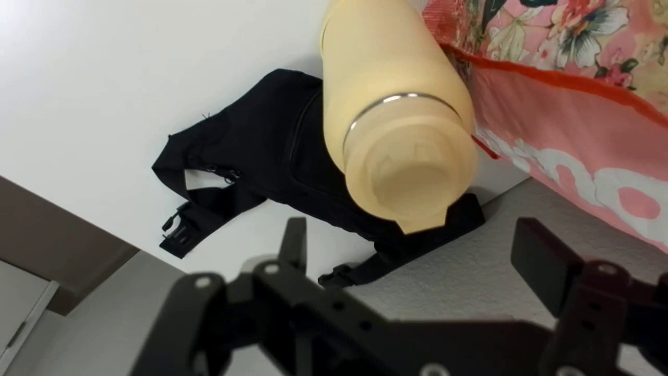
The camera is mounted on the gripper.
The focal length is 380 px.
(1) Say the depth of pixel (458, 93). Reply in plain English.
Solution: In camera coordinates, pixel (458, 93) has a depth of 21 cm.
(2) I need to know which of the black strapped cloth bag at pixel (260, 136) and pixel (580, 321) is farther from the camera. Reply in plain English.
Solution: Comparing pixel (580, 321) and the black strapped cloth bag at pixel (260, 136), the more distant object is the black strapped cloth bag at pixel (260, 136).
